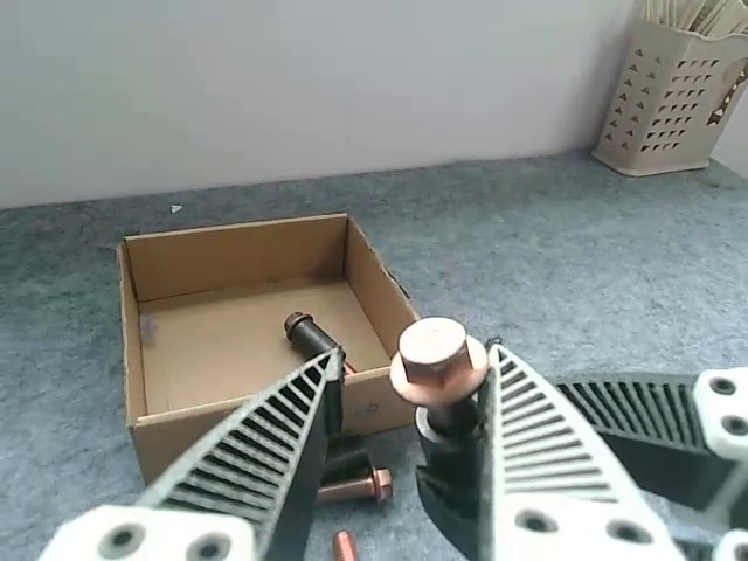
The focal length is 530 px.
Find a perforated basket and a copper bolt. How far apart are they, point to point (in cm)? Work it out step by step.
Perforated basket: at (681, 82), depth ≈ 54.2 cm
Copper bolt: at (344, 544), depth ≈ 24.3 cm
Offset in the image plane ≈ 46.2 cm
Depth offset = 54.2 - 24.3 = 29.9 cm
Straight-line distance = √(offset in the image plane² + depth offset²) = √(46.2² + 29.9²) = 55.0 cm
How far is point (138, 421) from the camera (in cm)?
22.5
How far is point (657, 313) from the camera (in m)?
0.41
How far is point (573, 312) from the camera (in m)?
0.40
